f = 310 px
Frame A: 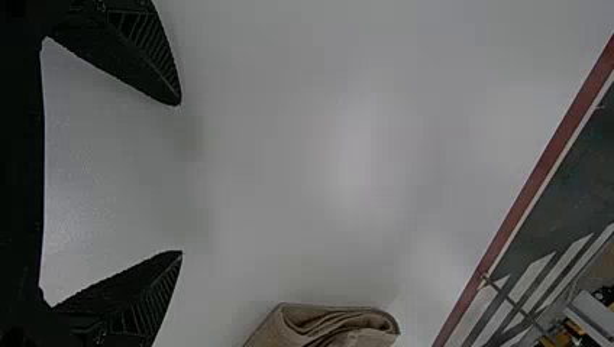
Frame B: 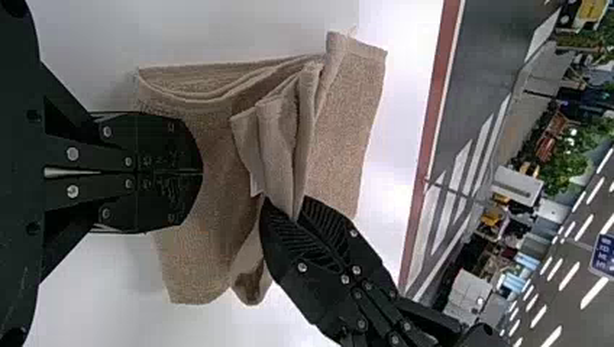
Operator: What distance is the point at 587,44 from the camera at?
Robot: Roughly 6576 mm
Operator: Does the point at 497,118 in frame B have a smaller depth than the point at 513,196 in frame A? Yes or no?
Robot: No
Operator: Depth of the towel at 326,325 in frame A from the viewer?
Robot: Roughly 360 mm
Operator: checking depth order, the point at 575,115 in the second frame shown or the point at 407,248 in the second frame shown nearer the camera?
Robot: The point at 407,248 in the second frame shown
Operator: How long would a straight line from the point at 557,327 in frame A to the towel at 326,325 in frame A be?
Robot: Roughly 8779 mm
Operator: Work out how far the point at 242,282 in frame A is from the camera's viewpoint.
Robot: Roughly 287 mm
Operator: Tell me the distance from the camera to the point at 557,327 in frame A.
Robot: Roughly 6605 mm
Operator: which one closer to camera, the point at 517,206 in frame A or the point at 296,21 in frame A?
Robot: The point at 296,21 in frame A
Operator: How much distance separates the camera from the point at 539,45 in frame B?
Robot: Roughly 5784 mm
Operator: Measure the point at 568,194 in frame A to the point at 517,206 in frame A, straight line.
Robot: Roughly 893 mm
